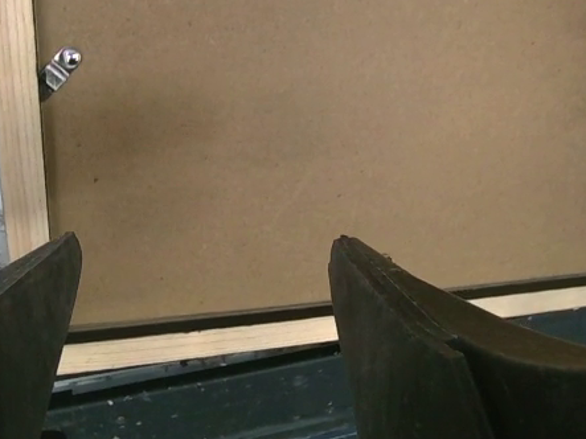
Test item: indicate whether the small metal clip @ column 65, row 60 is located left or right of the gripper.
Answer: left
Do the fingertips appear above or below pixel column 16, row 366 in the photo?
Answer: above
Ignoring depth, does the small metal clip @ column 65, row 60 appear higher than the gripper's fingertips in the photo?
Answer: yes
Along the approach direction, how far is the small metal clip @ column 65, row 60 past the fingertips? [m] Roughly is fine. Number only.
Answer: 0.07
